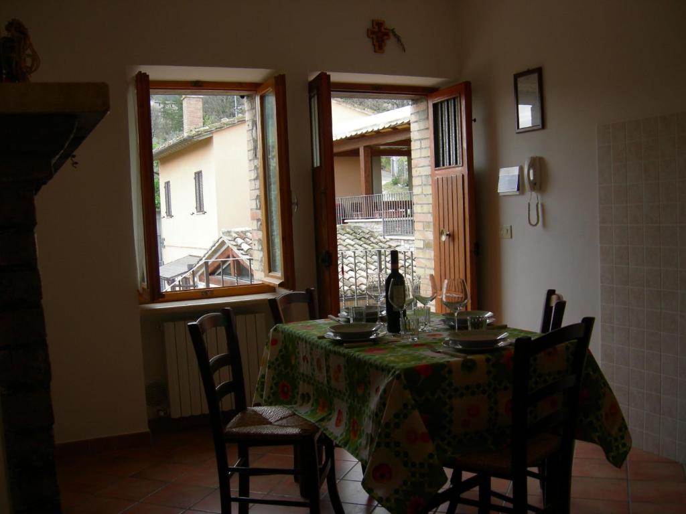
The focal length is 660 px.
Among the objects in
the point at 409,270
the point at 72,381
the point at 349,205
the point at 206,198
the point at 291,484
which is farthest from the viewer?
the point at 349,205

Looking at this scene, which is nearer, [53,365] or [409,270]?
[53,365]

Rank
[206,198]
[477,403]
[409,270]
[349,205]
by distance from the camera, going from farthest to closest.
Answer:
[349,205] → [409,270] → [206,198] → [477,403]

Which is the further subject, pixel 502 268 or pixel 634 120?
pixel 502 268

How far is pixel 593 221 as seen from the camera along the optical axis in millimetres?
3615

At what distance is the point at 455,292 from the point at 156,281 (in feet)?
6.32

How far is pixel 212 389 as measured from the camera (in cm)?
249

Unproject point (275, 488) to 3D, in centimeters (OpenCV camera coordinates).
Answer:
(-32, 111, 314)

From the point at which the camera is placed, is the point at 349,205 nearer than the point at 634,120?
No

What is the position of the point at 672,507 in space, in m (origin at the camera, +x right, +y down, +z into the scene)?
(1.38, 1.05, 2.75)

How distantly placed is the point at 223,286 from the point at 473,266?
5.53 feet

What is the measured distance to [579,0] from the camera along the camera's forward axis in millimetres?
3584

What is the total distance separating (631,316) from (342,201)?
832 centimetres

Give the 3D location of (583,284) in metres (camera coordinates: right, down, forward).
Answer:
(1.35, 0.15, 3.71)

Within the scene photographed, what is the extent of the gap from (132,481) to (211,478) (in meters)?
0.40

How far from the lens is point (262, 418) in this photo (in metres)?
2.71

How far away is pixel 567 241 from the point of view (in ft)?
12.5

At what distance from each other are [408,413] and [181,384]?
241 cm

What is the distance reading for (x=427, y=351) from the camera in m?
2.30

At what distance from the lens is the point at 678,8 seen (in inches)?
120

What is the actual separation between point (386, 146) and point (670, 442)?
649 cm

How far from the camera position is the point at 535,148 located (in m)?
3.99

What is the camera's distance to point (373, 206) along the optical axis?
35.8ft
